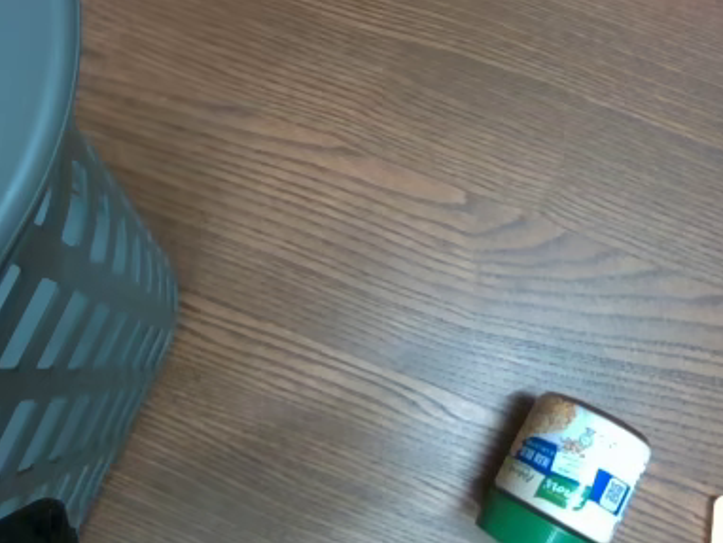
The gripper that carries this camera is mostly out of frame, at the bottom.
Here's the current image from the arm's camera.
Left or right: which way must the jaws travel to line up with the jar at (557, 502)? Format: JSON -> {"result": "right"}
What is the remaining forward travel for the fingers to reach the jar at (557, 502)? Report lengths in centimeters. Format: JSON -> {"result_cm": 16.5}
